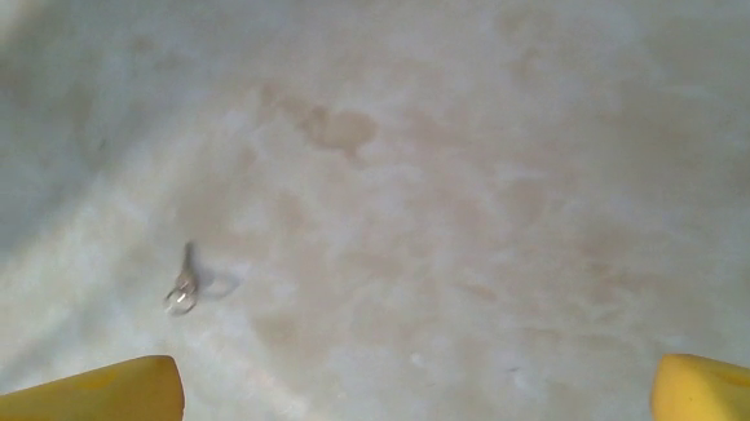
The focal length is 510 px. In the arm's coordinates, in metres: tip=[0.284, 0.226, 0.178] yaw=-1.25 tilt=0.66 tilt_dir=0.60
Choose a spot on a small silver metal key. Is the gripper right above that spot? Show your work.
Small silver metal key: at (182, 289)
Where the gripper would land: (483, 317)
Gap right in the picture ~ -0.170 m
Gap up in the picture ~ 0.014 m
Picture right, in the arm's axes = (cos(yaw), sin(yaw)) = (cos(-1.25), sin(-1.25)) = (0.315, -0.949)
Picture up, in the arm's axes = (-sin(yaw), cos(yaw)) = (0.949, 0.315)
Move = gap right * picture right + gap up * picture up = -0.170 * (0.315, -0.949) + 0.014 * (0.949, 0.315) = (-0.040, 0.166) m
Goal = tip + move = (0.284, 0.226) + (-0.040, 0.166) = (0.244, 0.392) m
Distance to move = sqrt((-0.040)**2 + 0.166**2) = 0.171 m
Lined up (within 0.02 m)? 0.171 >= 0.02, so no
